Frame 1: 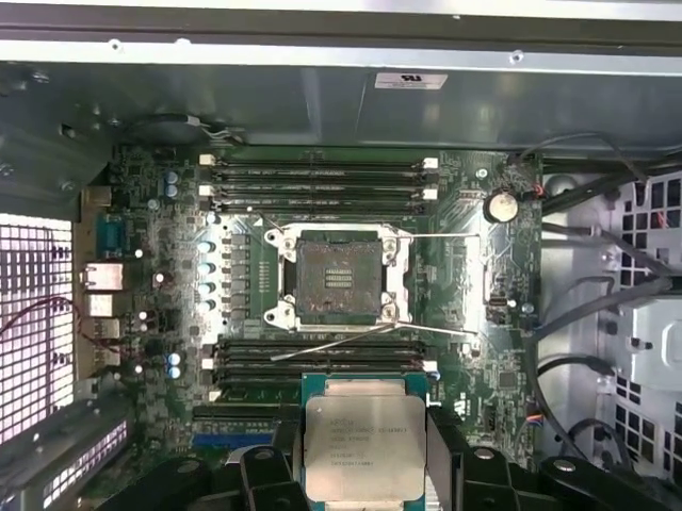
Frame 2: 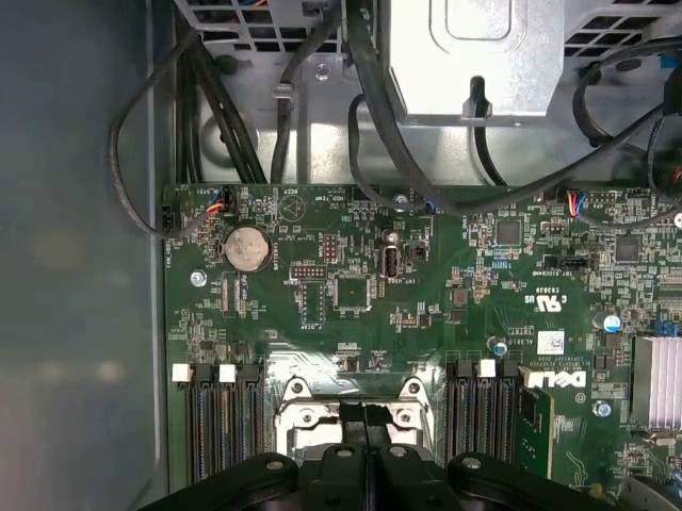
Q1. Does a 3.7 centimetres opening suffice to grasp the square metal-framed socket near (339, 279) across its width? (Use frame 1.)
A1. no

